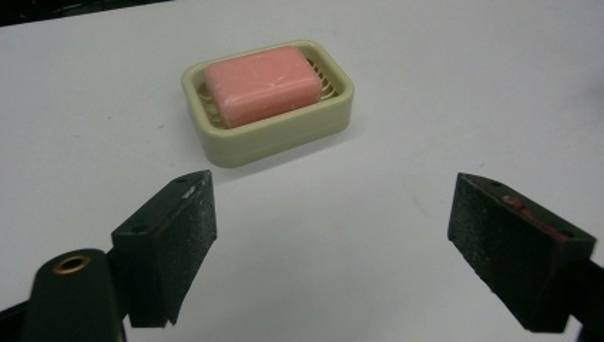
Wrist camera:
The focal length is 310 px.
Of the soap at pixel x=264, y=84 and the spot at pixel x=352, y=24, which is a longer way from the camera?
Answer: The spot at pixel x=352, y=24
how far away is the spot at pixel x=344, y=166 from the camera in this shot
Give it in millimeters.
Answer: 237mm
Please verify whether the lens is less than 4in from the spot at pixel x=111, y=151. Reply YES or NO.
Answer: NO
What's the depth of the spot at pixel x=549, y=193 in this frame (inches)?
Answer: 9.3in
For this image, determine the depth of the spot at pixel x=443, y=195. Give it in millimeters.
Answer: 228mm
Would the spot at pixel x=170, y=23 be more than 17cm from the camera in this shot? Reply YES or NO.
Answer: YES
